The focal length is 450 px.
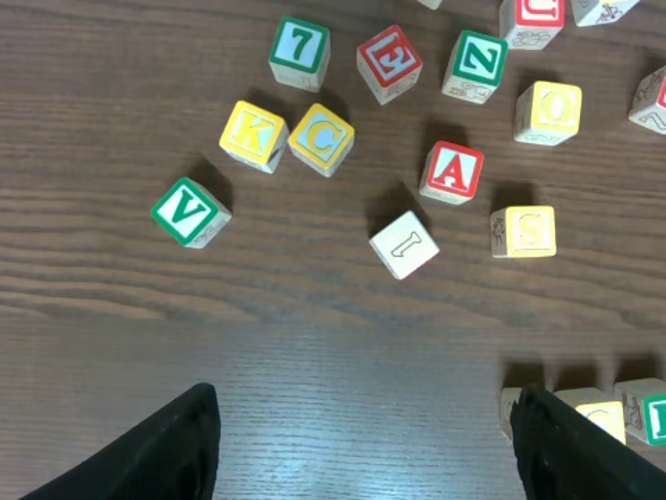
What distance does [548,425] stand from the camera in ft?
0.249

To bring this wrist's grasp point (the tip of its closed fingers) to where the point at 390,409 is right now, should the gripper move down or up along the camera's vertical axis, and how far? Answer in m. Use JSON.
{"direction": "down", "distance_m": 0.069}

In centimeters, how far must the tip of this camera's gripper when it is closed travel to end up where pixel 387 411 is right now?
21.0

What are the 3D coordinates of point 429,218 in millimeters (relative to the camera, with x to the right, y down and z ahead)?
(64, -20, 293)

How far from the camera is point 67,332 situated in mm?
298

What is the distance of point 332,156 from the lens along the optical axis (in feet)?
0.873

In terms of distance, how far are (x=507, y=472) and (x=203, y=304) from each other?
22.6cm

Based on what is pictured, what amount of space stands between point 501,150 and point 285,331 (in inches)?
7.29

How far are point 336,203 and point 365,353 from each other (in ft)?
0.325

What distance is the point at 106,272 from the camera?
298 millimetres

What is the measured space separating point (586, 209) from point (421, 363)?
151 millimetres

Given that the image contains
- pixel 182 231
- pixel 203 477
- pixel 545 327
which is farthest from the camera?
pixel 545 327

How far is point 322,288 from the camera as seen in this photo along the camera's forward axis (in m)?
0.294

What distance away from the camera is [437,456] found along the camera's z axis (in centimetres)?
28.9

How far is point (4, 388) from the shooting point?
0.298m

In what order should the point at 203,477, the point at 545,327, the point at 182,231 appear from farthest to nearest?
the point at 545,327 → the point at 182,231 → the point at 203,477

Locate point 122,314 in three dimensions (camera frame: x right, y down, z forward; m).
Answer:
(-0.134, 0.041, 0.297)

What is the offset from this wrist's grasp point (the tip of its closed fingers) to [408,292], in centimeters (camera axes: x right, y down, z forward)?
(4.4, -0.6, 19.7)

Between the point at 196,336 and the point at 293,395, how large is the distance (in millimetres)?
73

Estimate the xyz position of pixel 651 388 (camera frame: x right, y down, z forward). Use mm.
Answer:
(199, 86, 267)

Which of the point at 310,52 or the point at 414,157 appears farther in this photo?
the point at 414,157

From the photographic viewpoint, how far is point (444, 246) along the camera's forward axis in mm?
292

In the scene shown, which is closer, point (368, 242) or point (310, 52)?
point (310, 52)

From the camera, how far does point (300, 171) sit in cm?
29.6

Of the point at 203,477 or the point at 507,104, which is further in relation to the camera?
the point at 507,104

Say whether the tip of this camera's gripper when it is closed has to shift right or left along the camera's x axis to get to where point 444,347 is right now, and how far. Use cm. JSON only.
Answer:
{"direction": "right", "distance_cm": 6.8}

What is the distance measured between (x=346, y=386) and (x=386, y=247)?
0.317 feet
